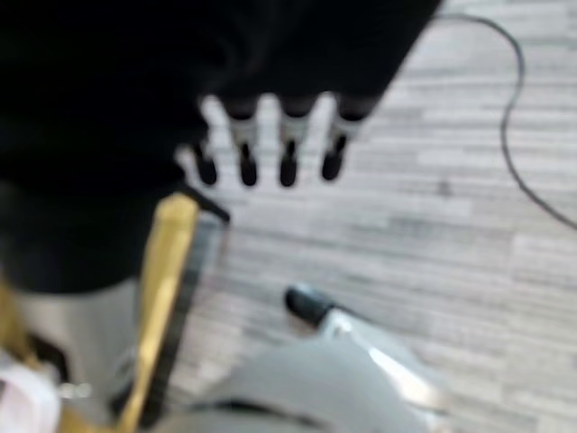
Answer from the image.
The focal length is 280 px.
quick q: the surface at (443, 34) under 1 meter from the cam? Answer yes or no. Yes.
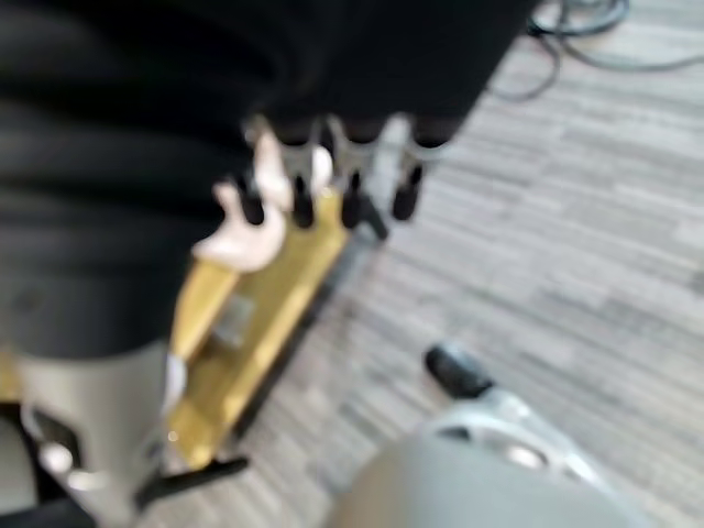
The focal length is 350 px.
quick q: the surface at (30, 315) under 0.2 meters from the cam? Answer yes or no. Yes.
